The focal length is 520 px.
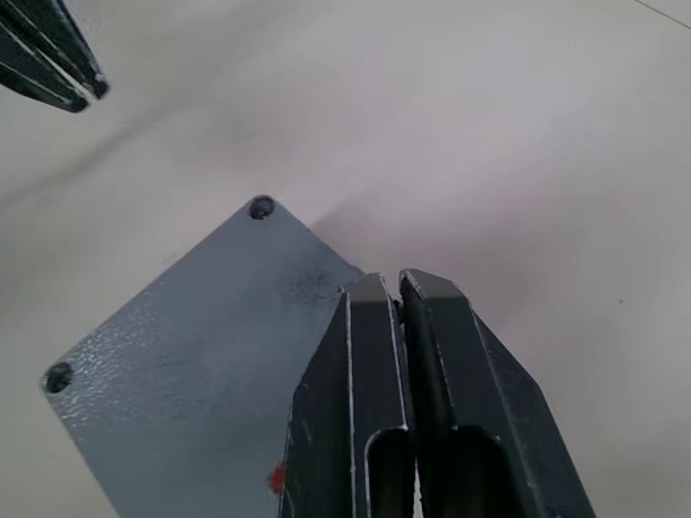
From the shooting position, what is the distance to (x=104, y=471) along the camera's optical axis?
0.116 m

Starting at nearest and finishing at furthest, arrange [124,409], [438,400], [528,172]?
1. [438,400]
2. [124,409]
3. [528,172]

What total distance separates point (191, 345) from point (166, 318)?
0.011 metres

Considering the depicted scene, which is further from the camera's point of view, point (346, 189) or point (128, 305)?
point (346, 189)

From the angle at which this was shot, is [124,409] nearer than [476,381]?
No

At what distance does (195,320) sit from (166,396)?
18mm

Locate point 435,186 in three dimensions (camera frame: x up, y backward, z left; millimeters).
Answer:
(27, -195, -34)

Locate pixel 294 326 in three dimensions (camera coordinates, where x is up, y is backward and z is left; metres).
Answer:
(-0.015, -0.118, 0.012)

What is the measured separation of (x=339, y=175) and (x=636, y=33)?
0.139 m

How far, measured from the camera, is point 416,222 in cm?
18.9

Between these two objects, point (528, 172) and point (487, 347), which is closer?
point (487, 347)

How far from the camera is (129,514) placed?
109 millimetres

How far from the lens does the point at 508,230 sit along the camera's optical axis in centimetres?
18.0

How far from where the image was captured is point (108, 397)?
0.122 m

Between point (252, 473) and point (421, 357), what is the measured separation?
2.07 inches

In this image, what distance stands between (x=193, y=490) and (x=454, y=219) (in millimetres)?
124

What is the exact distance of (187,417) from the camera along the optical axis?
0.113 meters

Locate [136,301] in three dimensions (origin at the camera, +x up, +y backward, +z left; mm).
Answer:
(-11, -131, 53)

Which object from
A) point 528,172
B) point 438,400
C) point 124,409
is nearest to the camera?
point 438,400

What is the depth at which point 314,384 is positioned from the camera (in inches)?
2.63

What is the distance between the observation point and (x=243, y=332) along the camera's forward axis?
4.70 inches

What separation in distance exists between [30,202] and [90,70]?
136 millimetres

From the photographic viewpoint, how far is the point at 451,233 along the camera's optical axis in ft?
0.602
